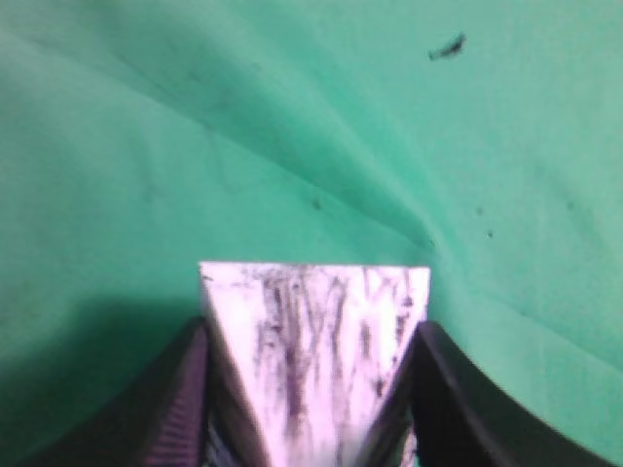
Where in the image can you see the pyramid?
(315, 351)

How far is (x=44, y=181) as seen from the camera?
0.734 feet

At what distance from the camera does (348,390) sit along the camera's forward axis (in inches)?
4.36

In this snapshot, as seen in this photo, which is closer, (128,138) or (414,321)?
(414,321)

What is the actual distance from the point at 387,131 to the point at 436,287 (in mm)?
80

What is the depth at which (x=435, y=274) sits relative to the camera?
23.6 cm

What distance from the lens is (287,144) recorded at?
22.8cm

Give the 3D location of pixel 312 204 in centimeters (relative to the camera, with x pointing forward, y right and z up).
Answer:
(23.0, 0.0, 0.5)

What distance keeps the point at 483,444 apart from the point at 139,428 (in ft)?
0.166

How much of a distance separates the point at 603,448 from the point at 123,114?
0.289 metres

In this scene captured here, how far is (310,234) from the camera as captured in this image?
0.759 feet

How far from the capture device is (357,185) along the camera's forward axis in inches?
9.10

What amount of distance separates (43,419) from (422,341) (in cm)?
20.5

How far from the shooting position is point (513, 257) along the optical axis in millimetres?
238

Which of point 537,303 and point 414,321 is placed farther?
point 537,303

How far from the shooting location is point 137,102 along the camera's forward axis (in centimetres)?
22.3

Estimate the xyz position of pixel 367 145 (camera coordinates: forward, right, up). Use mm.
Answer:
(230, 26, 34)

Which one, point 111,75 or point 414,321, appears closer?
point 414,321
